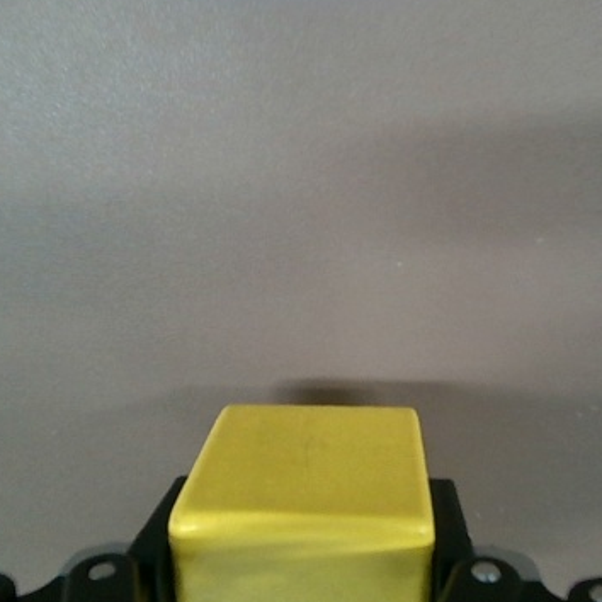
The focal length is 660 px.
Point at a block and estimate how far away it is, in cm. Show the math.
Location: (306, 521)
Edges: (170, 543), (434, 543)
Apparent size = 434 − 170 = 264 px
Real size ≈ 4.8 cm
Distance = focal length × real size / apparent size = 660 × 4.8 / 264 = 12.0 cm
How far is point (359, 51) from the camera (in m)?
0.16
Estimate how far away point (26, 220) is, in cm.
18.1
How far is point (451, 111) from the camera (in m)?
0.17
